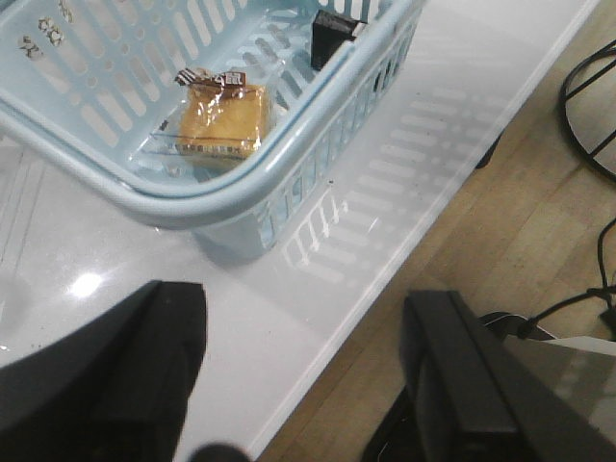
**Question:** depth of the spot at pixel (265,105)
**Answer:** About 40.7 centimetres.

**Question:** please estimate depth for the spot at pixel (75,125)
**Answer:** About 37.4 centimetres.

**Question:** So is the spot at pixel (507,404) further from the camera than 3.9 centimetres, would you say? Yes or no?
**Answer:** Yes.

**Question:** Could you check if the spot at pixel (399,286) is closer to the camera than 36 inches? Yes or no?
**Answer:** No.

